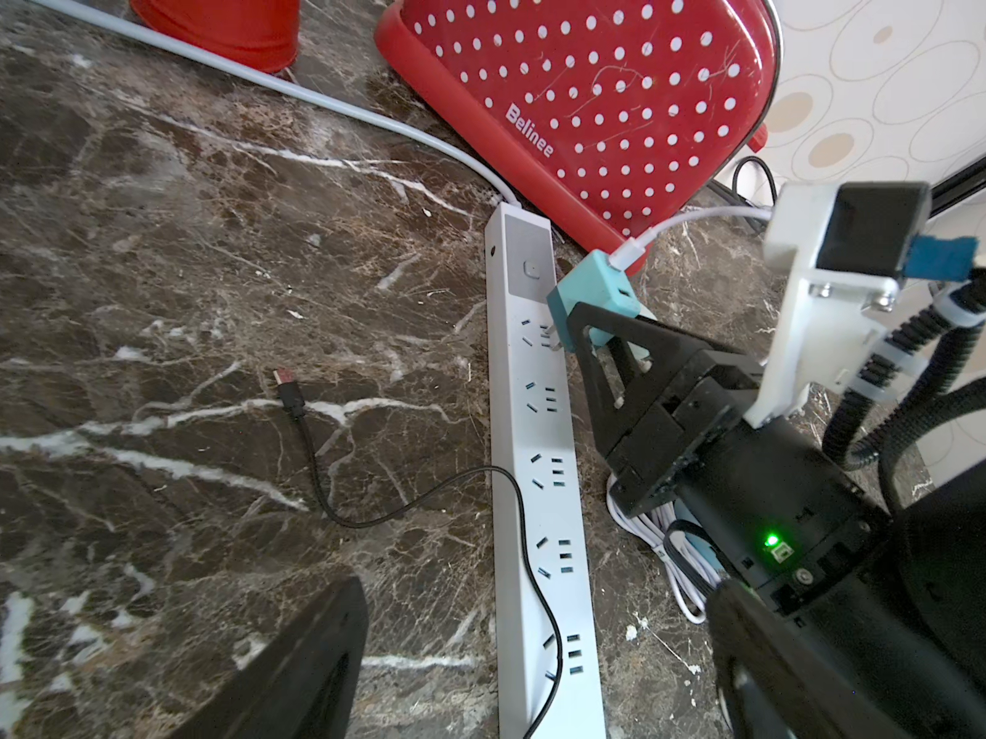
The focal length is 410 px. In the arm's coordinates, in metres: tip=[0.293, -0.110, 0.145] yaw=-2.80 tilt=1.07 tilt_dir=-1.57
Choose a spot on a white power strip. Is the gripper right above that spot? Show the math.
White power strip: pixel (527, 365)
Where the gripper would land: (388, 608)
Gap right in the picture ≈ 0.057 m
Gap up in the picture ≈ 0.124 m
Picture right, in the arm's axes = (cos(yaw), sin(yaw)) = (cos(-2.80), sin(-2.80)) = (-0.942, -0.335)
Picture up, in the arm's axes = (-sin(yaw), cos(yaw)) = (0.335, -0.942)
Move = gap right * picture right + gap up * picture up = 0.057 * (-0.942, -0.335) + 0.124 * (0.335, -0.942) = (-0.012, -0.136) m
Target = tip + move = (0.293, -0.110) + (-0.012, -0.136) = (0.281, -0.246) m
Length of the move = sqrt((-0.012)^2 + (-0.136)^2) = 0.137 m
Lined up (within 0.02 m)? 0.137 >= 0.02, so no
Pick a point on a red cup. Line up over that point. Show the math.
Red cup: pixel (248, 32)
Where the gripper would land: (388, 608)
Gap right in the picture ≈ -0.138 m
Gap up in the picture ≈ 0.291 m
Picture right, in the arm's axes = (cos(yaw), sin(yaw)) = (cos(-2.80), sin(-2.80)) = (-0.942, -0.335)
Picture up, in the arm's axes = (-sin(yaw), cos(yaw)) = (0.335, -0.942)
Move = gap right * picture right + gap up * picture up = -0.138 * (-0.942, -0.335) + 0.291 * (0.335, -0.942) = (0.227, -0.228) m
Target = tip + move = (0.293, -0.110) + (0.227, -0.228) = (0.520, -0.338) m
Length of the move = sqrt(0.227^2 + (-0.228)^2) = 0.322 m
Lined up before moving (within 0.02 m)? 0.322 >= 0.02, so no
